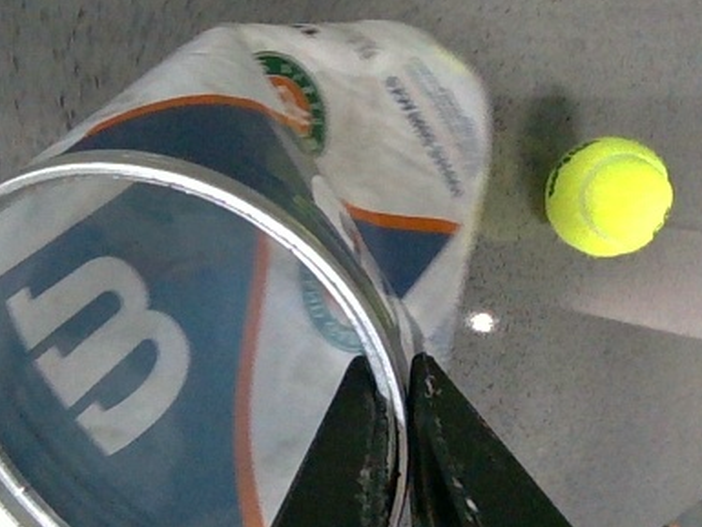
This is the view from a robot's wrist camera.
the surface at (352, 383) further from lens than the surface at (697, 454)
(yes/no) no
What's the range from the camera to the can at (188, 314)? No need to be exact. 5 inches
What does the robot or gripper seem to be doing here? Grasping a container by its rim
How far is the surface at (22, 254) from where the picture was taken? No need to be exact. 5 inches
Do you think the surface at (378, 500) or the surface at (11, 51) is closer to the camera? the surface at (378, 500)
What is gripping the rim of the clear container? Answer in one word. Gripper
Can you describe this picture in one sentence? A black gripper holds the metal rim of a clear container with a white, blue and orange label, with a yellow-green tennis ball on a grey speckled surface nearby.
